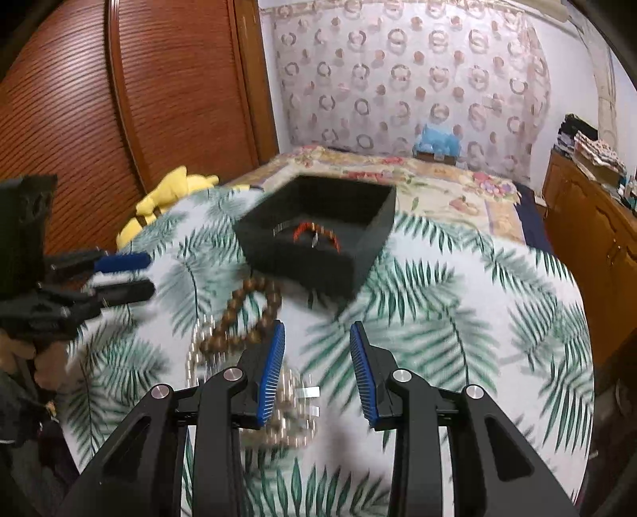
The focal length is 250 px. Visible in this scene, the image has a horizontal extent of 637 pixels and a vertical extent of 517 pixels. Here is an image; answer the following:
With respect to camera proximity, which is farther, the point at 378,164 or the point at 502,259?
the point at 378,164

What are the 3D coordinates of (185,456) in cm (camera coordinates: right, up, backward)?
(-9.7, -13.9, -12.1)

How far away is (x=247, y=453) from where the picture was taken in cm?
12.7

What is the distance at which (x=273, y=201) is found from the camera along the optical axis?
27.1cm

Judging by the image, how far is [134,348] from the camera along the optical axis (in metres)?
0.193

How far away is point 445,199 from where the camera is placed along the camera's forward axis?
2.943 feet

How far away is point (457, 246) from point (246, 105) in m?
1.374

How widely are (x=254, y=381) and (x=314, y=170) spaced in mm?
1271

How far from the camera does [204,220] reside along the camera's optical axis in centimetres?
36.2

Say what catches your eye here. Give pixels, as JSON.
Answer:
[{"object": "ribbed door", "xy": [80, 99]}]

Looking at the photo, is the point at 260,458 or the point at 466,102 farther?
the point at 466,102

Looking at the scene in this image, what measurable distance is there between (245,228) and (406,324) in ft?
0.544

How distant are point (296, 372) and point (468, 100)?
6.749ft

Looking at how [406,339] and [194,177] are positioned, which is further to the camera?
[194,177]

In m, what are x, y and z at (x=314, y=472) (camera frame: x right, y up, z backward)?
(-0.002, -0.129, -0.115)

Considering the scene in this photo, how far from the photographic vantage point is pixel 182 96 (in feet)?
2.527

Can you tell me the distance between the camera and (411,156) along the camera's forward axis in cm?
177.6

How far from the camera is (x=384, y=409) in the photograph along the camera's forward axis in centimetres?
6.6
